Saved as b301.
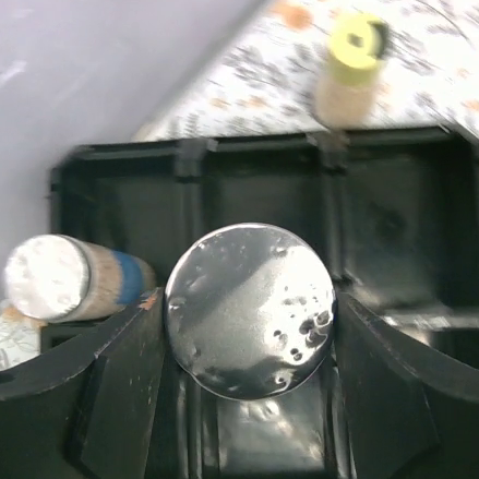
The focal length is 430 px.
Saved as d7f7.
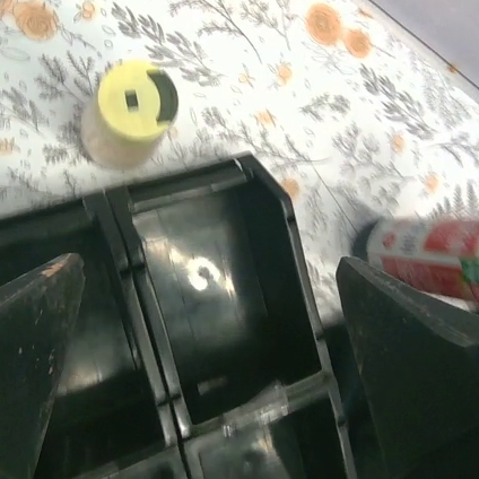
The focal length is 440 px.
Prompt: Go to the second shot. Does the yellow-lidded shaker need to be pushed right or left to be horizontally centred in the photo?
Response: Right

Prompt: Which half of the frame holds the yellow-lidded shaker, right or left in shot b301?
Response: Right

